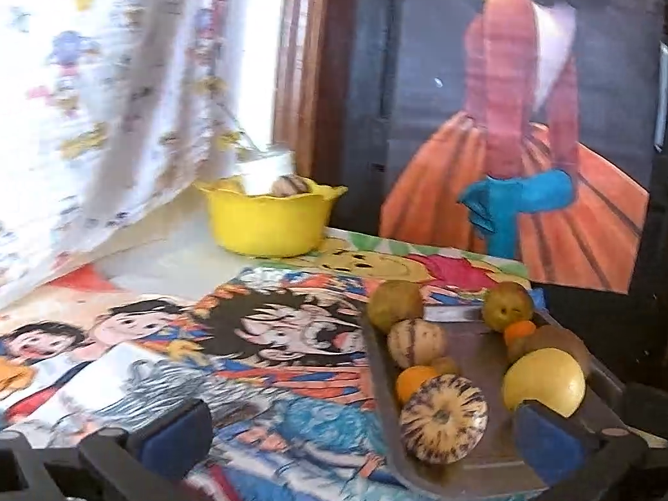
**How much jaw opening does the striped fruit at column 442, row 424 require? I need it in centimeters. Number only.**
5.3

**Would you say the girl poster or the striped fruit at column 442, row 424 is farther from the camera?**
girl poster

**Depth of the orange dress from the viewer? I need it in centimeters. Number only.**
98.9

